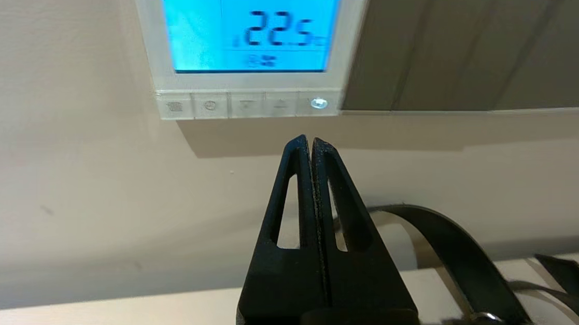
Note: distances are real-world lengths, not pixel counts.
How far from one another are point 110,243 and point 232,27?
20.6cm

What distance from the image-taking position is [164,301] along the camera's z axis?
27.1cm

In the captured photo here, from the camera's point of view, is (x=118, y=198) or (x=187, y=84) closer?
(x=187, y=84)

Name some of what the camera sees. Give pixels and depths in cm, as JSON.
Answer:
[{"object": "panel", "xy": [354, 29], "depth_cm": 13.9}]

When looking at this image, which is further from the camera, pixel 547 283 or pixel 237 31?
pixel 547 283

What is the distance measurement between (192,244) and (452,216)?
0.23 metres

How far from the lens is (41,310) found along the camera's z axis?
0.25 meters

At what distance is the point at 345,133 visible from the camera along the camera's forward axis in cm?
20.7

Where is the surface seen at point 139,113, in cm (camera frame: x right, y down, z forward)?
(-7.9, -2.6, 17.4)

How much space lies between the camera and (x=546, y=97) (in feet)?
0.60

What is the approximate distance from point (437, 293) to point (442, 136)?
0.16 meters

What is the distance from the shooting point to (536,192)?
11.55 inches

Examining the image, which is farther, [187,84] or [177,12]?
[187,84]

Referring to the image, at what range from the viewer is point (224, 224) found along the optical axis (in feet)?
0.86

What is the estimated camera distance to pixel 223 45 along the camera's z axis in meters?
0.14

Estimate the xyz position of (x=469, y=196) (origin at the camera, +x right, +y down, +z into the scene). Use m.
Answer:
(0.150, 0.029, 0.282)

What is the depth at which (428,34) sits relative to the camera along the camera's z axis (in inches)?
5.83

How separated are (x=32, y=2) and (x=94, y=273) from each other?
0.771 feet
